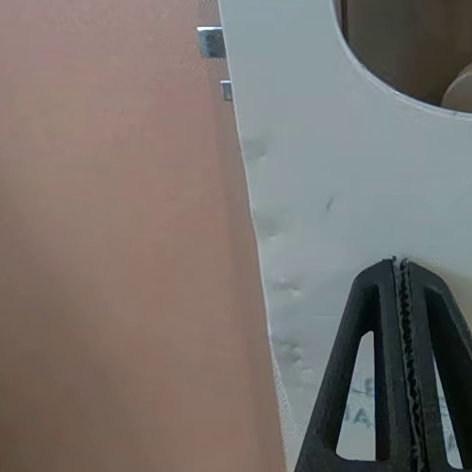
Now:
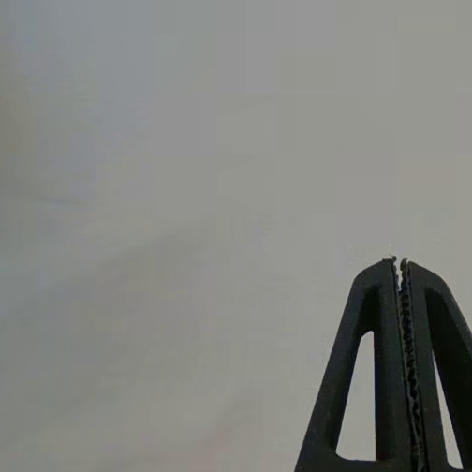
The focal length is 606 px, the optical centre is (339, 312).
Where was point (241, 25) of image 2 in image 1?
out of view
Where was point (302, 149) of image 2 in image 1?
out of view
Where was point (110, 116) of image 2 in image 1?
out of view
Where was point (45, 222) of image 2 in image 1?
out of view
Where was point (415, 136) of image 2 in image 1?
out of view
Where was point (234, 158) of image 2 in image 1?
out of view
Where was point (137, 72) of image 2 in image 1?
out of view
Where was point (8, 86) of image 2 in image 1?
out of view
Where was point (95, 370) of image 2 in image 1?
out of view
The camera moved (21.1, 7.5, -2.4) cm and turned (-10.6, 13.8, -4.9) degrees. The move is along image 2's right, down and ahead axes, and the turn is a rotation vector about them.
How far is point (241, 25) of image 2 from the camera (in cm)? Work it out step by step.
In image 1: out of view, so can't triangulate
Depth by eye ≈ 21.5 cm
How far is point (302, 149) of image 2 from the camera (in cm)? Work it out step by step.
In image 1: out of view, so can't triangulate
Depth by eye ≈ 24.3 cm
